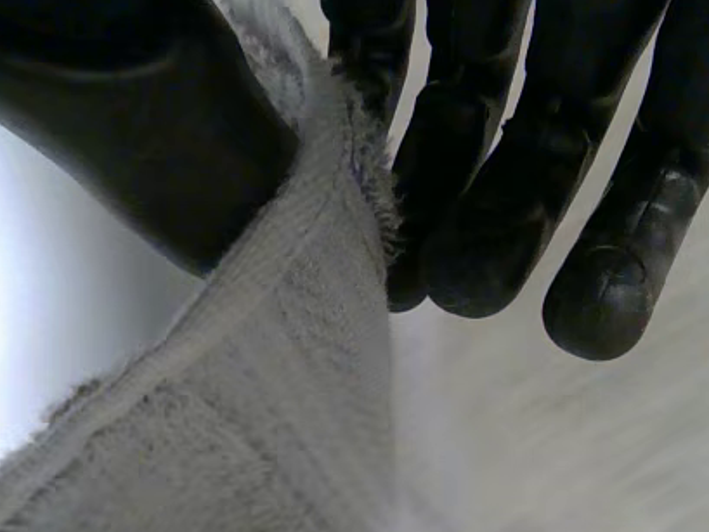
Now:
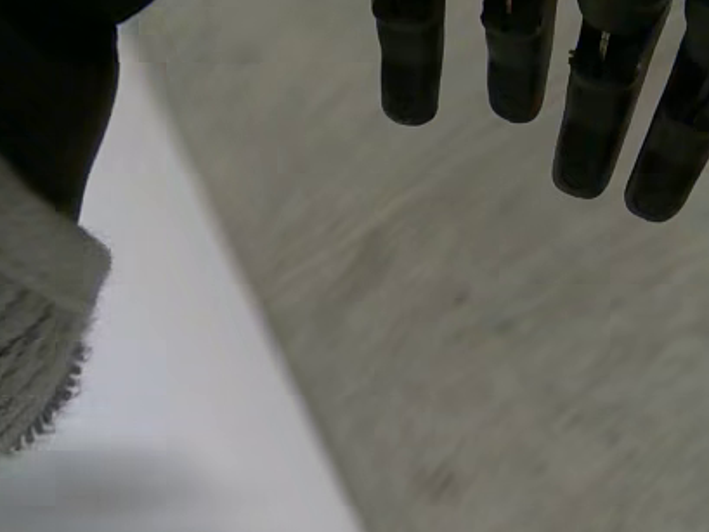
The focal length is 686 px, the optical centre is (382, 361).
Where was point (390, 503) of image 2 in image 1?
out of view
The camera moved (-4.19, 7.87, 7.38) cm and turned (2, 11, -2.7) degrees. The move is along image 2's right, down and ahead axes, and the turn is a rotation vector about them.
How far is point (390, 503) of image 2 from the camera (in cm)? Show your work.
Same point in image 1: out of view, so can't triangulate
Depth: about 51.2 cm
